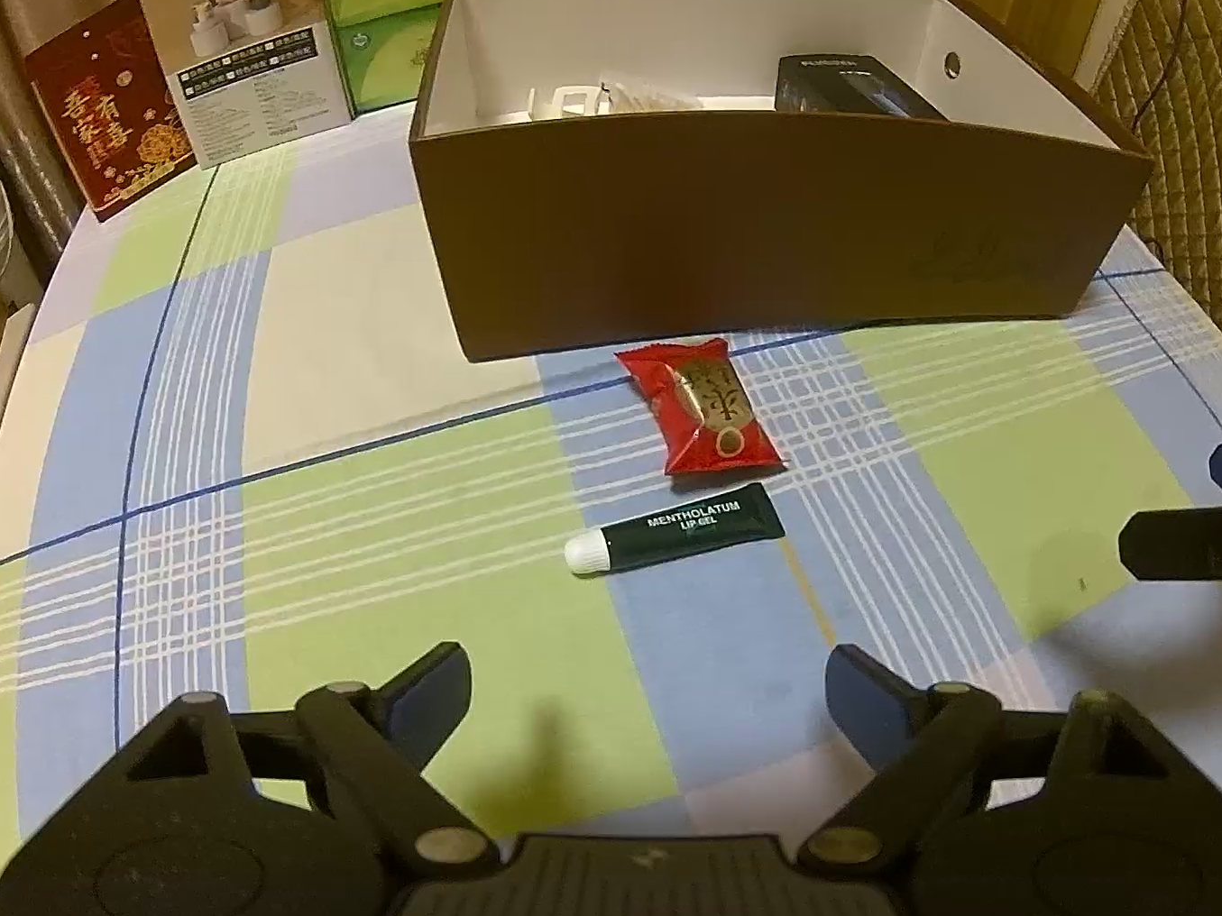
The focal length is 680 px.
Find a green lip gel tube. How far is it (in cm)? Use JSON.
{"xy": [682, 535], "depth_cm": 25.6}
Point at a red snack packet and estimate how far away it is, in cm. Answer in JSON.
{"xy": [707, 409], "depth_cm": 26.7}
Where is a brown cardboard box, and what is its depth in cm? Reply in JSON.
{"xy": [781, 233], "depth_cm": 26.7}
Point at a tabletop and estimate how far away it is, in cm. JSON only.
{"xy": [347, 477], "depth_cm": 27.5}
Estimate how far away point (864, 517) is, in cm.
27.2
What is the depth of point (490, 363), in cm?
30.8
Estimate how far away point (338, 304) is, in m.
0.328
